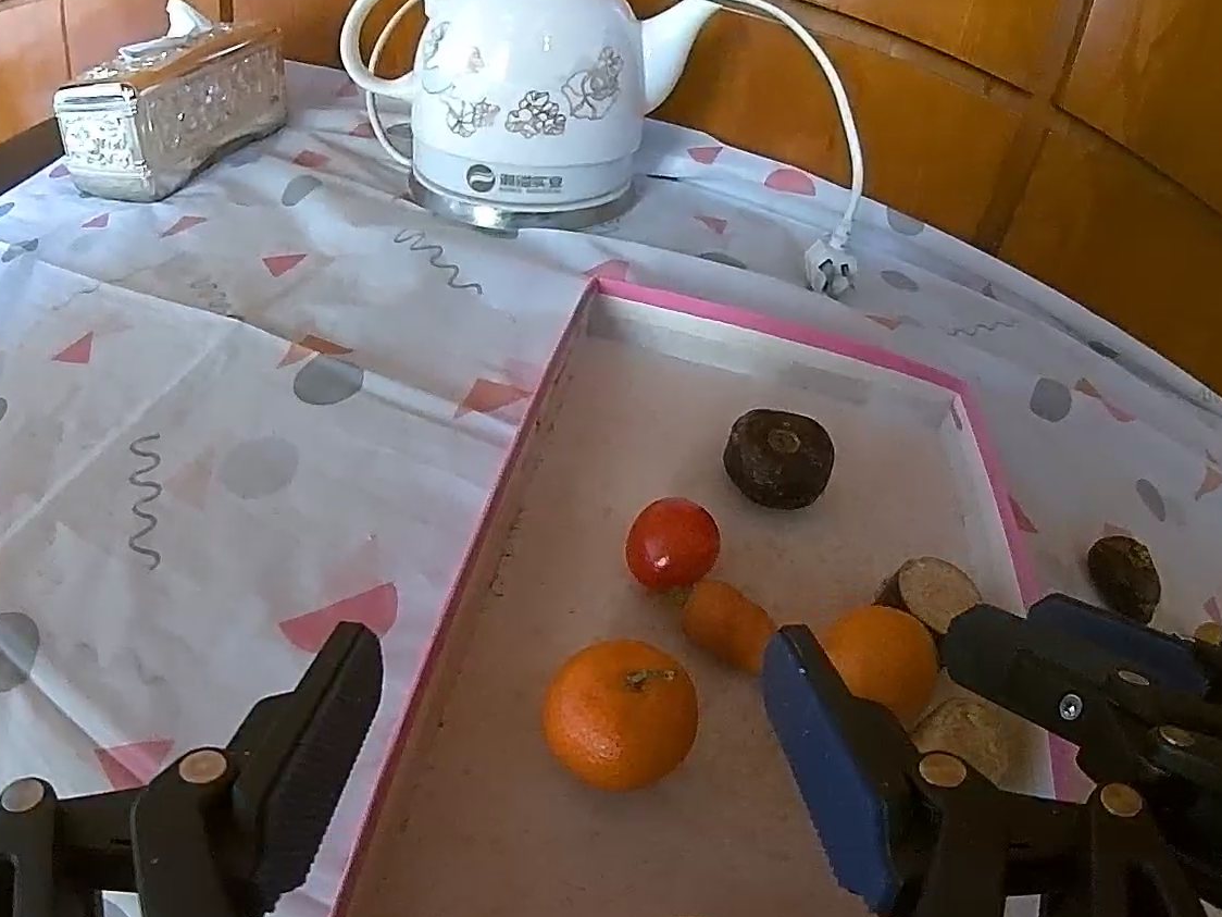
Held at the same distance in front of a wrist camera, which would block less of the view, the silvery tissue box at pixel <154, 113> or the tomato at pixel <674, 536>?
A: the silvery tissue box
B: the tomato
B
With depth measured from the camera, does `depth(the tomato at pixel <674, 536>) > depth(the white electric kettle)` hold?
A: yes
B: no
B
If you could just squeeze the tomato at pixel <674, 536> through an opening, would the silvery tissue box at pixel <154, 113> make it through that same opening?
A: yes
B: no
B
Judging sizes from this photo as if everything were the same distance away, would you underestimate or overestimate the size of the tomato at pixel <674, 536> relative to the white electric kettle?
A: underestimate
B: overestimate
B
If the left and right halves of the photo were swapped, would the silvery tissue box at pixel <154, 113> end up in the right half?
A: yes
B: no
A
